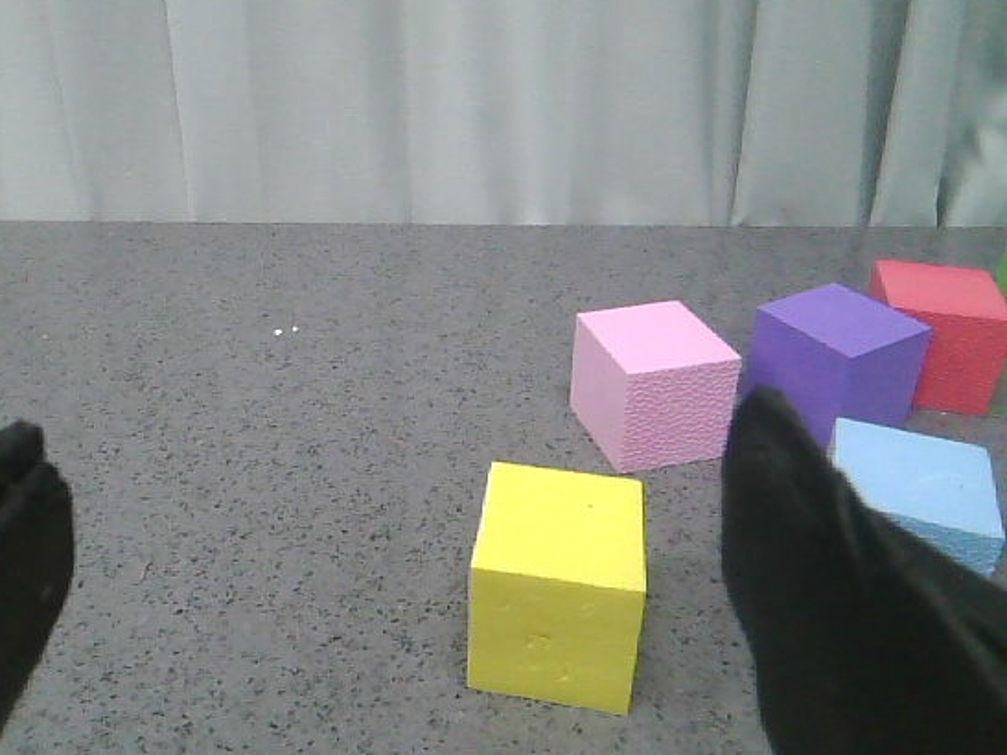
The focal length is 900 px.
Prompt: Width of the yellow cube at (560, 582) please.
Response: 5.9 centimetres

